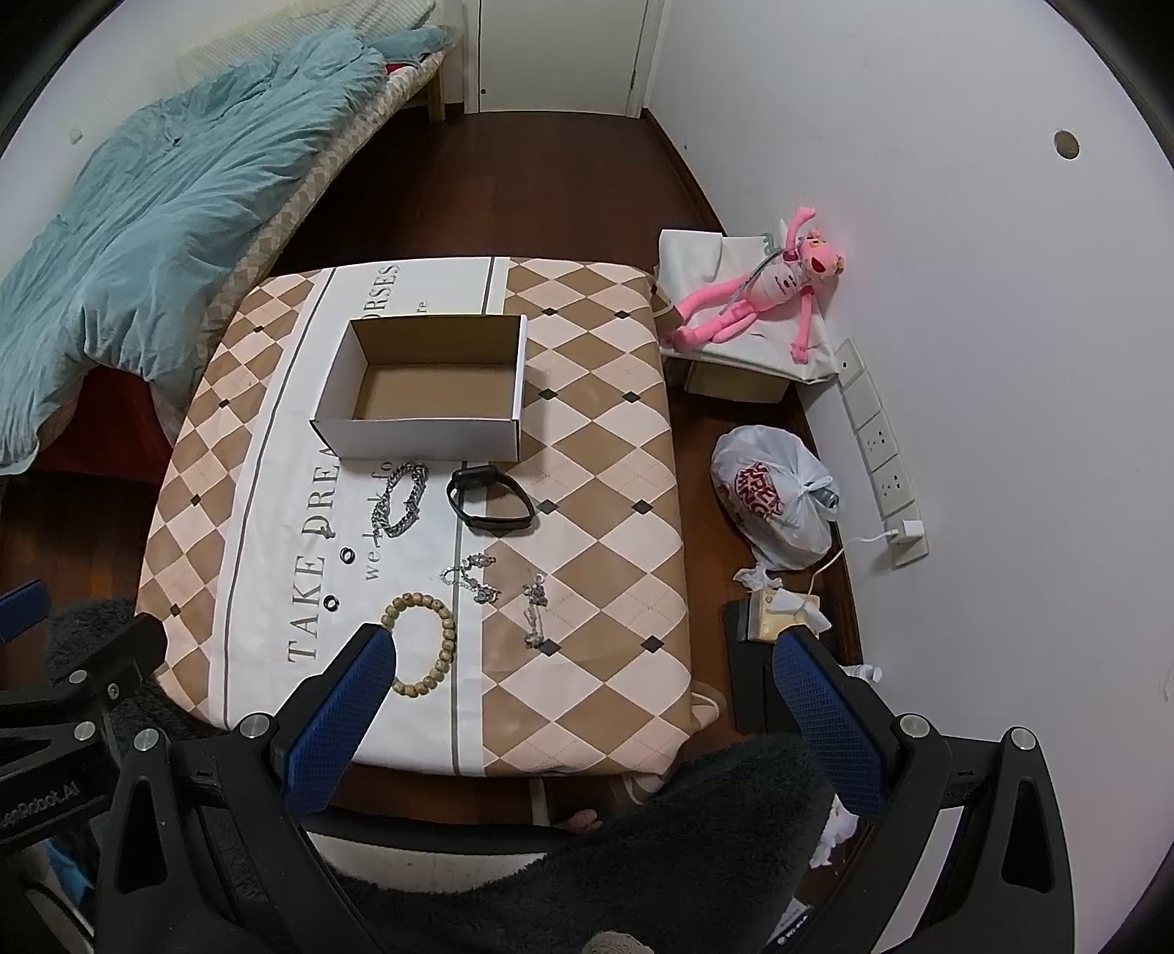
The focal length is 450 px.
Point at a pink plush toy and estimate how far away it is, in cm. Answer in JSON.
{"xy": [805, 260], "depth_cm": 70.2}
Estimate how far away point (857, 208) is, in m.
0.613
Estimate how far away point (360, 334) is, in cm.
38.8
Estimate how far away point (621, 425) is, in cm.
43.1
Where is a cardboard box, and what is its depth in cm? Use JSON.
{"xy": [417, 385], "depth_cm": 42.5}
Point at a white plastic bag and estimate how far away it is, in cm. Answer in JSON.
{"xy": [772, 485], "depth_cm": 71.8}
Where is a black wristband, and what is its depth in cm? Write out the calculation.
Pixel: (467, 478)
Edge pixels: (450, 504), (527, 494)
Size in pixels = sqrt((527 - 450)**2 + (504 - 494)**2) = 78 px
Actual size ~ 6.8 cm
Distance = focal length * actual size / size in pixels = 450 * 6.8 / 78 = 39.2 cm
